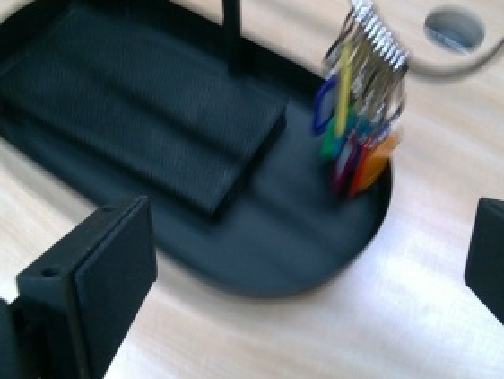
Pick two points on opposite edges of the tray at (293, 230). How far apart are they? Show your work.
Physical size ≈ 29.6 cm
Edges: (17, 11), (363, 248)
Apparent size = √((363 - 17)² + (248 - 11)²) = 419 px
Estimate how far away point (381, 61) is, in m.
0.19
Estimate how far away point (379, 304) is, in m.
0.23
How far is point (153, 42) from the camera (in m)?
0.30
